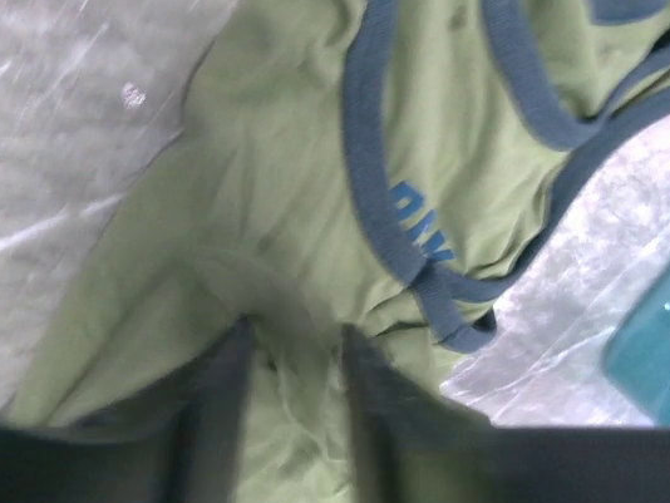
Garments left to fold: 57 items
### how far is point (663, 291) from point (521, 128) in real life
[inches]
About 13.1 inches

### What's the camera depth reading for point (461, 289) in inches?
About 10.3 inches

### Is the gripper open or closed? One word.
Open

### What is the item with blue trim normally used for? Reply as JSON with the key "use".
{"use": "wearing as clothing"}

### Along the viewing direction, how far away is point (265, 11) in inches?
About 6.5 inches

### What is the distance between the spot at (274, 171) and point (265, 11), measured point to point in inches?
About 2.1 inches

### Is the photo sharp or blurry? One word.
Blurry

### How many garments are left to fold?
57 items

